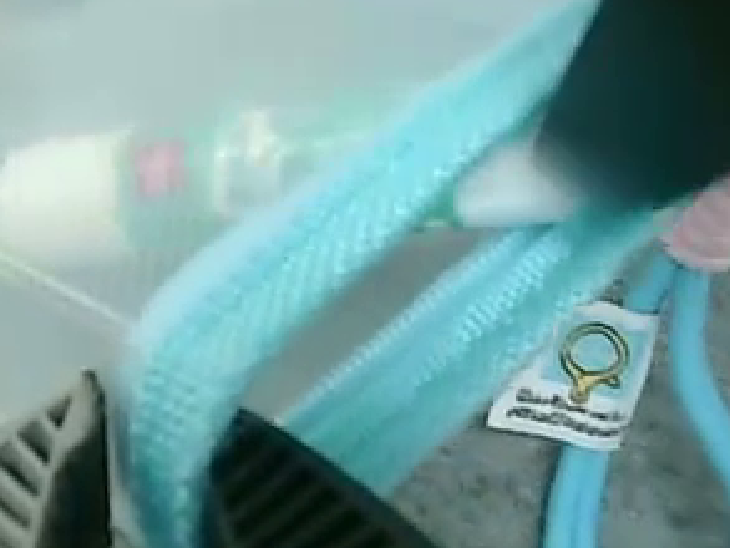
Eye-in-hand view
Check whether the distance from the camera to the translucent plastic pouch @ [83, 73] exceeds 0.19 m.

yep

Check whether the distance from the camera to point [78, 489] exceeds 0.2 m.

nope

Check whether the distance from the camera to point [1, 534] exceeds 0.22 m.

nope

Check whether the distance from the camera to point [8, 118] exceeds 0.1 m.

yep

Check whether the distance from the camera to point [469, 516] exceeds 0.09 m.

yep

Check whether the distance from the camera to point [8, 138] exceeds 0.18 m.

yep

